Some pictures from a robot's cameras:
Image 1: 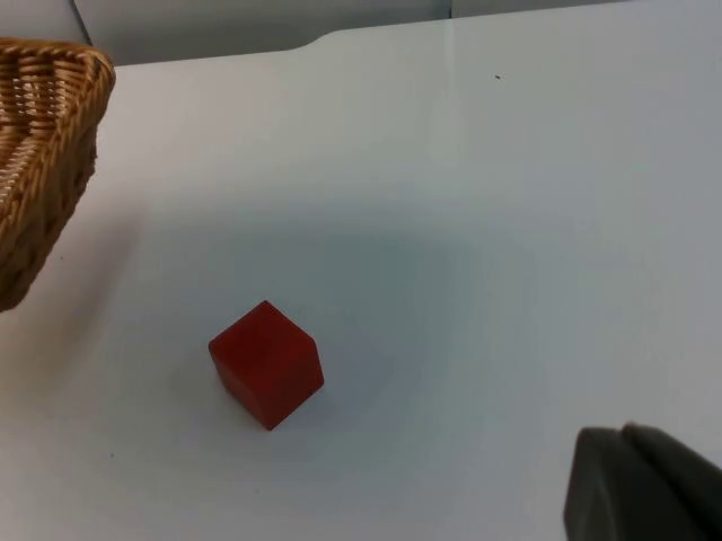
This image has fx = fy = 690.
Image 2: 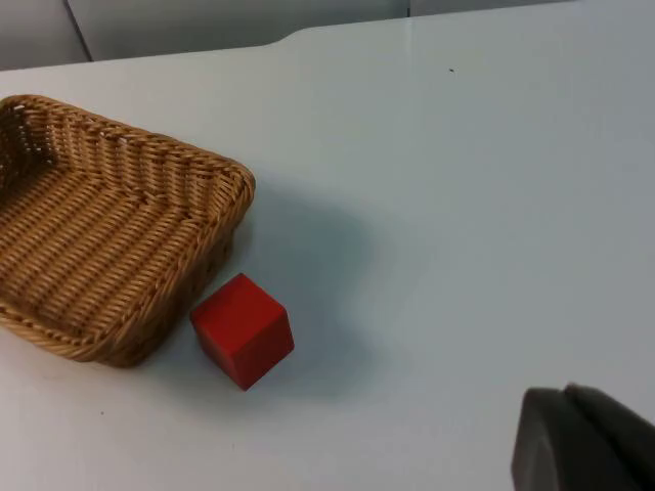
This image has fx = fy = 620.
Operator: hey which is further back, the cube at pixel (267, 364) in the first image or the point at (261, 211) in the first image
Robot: The point at (261, 211) in the first image
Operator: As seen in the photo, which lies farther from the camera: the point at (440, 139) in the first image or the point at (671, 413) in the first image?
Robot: The point at (440, 139) in the first image
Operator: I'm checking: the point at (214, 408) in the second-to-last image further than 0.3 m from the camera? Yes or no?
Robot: Yes
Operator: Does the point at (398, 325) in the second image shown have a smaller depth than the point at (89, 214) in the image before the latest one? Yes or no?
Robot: Yes
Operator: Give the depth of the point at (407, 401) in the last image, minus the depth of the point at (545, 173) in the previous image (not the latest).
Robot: -0.151 m
